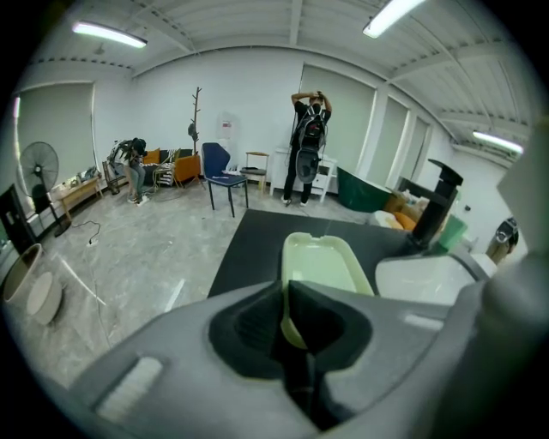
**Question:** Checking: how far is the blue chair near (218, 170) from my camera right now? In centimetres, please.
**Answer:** 148 cm

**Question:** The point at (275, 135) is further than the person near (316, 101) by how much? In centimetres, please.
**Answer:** 90 cm

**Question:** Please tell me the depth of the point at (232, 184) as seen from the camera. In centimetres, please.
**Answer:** 133 cm

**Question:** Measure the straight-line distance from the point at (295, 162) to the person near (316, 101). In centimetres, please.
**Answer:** 85 cm

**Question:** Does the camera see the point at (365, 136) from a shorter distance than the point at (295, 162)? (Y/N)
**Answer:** N

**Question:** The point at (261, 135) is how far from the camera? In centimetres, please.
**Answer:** 215 cm

